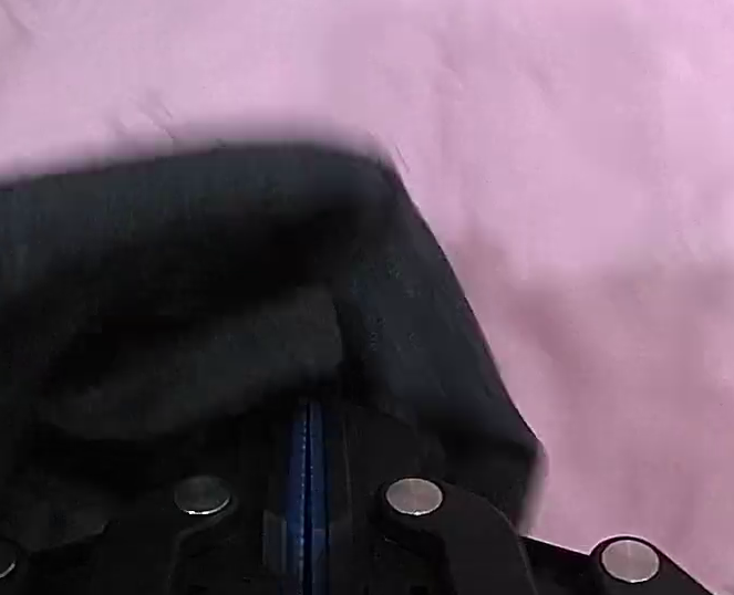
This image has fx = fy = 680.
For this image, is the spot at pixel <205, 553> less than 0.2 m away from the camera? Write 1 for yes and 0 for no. 1
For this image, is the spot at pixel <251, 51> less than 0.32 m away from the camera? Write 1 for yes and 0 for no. 1
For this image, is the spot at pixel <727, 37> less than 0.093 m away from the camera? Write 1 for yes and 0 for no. 0
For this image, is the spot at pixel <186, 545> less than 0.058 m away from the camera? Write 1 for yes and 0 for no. 0
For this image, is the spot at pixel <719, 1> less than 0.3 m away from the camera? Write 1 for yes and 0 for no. 1
